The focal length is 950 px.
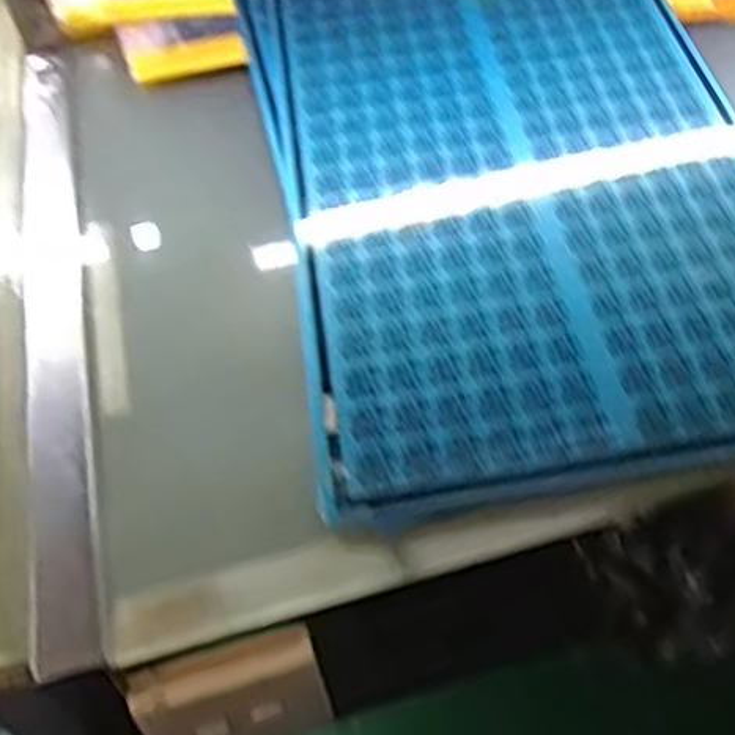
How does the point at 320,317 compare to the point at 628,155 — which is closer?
the point at 320,317

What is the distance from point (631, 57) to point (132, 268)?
493mm

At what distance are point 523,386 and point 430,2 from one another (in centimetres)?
36.1

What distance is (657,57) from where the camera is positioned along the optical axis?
0.657m

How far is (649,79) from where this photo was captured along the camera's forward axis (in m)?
0.647

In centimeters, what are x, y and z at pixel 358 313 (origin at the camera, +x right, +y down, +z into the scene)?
(-0.5, -3.0, 53.4)

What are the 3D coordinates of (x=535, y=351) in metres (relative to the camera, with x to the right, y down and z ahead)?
(0.091, -0.009, 0.511)

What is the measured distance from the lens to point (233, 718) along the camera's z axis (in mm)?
487

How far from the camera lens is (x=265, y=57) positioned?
716 mm

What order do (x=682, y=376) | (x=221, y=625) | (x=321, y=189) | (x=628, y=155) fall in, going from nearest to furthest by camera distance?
(x=221, y=625)
(x=682, y=376)
(x=321, y=189)
(x=628, y=155)

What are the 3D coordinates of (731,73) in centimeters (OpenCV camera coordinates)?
(34.1, -27.6, 85.1)

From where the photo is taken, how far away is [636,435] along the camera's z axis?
0.469 metres

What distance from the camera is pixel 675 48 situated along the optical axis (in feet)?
2.201

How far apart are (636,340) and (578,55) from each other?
270mm

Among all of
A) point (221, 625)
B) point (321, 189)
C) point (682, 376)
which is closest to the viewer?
point (221, 625)

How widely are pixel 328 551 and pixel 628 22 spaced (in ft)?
1.517

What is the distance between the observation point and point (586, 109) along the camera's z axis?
63.2 centimetres

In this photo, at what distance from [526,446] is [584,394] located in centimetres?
4.6

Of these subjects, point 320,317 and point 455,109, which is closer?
point 320,317

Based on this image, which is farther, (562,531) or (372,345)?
(372,345)

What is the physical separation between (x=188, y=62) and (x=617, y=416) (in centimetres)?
38.8

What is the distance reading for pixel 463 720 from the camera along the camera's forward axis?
0.963m

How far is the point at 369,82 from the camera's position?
656 mm
